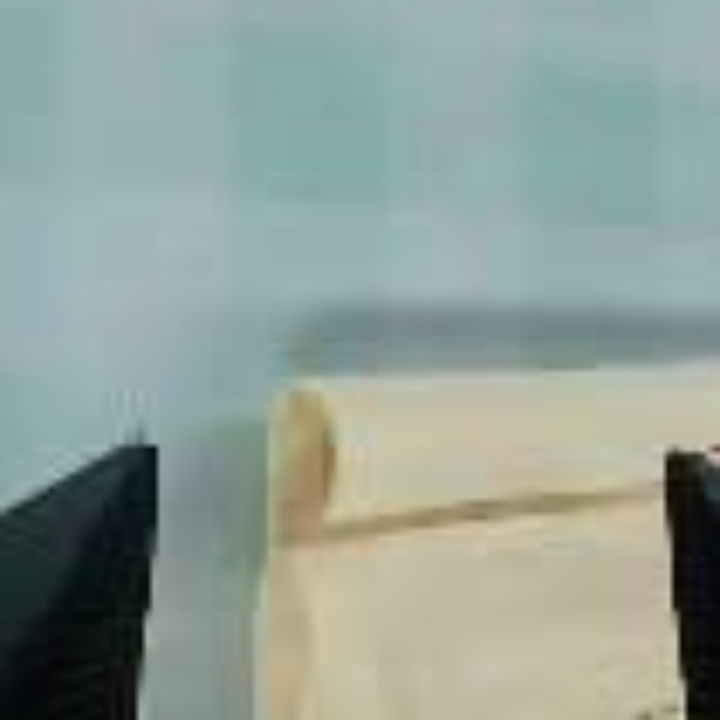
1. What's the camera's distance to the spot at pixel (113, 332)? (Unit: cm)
33.8 centimeters
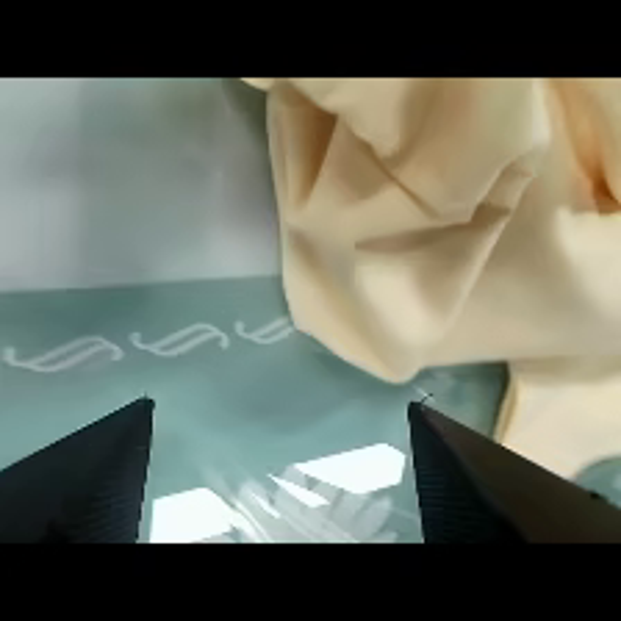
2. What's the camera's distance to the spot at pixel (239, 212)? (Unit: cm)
20.5 centimeters
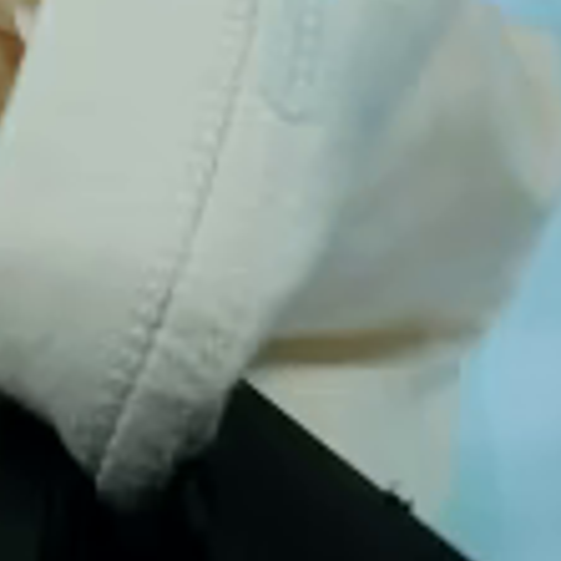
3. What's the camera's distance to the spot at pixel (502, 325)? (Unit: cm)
47.5 centimeters
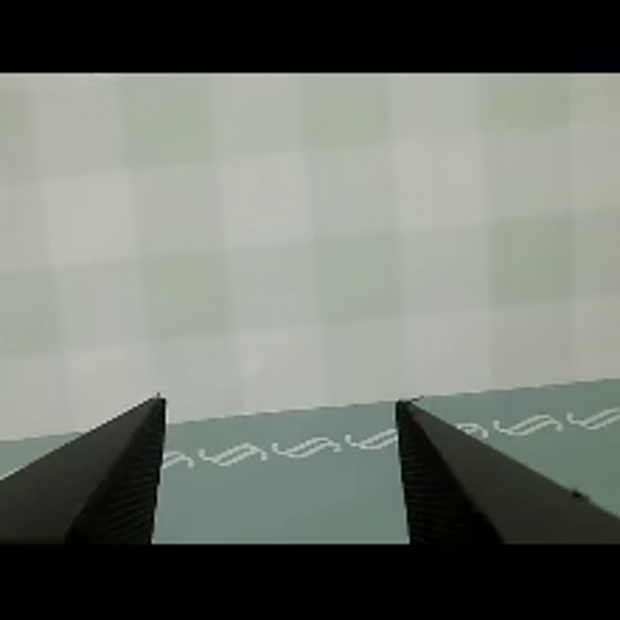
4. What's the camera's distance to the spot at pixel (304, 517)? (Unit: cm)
31.7 centimeters
